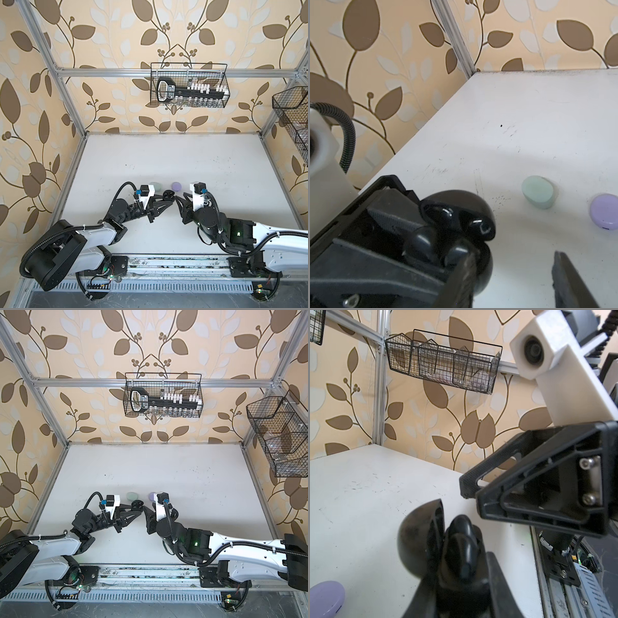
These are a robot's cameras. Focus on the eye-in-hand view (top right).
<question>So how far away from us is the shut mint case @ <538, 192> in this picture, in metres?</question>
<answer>0.340 m</answer>
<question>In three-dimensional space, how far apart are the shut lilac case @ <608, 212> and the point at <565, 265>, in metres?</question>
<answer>0.256 m</answer>
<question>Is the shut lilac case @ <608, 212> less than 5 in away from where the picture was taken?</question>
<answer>no</answer>
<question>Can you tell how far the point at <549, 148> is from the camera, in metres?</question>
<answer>0.419 m</answer>
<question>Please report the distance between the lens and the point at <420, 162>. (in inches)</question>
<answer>23.1 in</answer>
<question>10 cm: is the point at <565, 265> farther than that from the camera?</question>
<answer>no</answer>
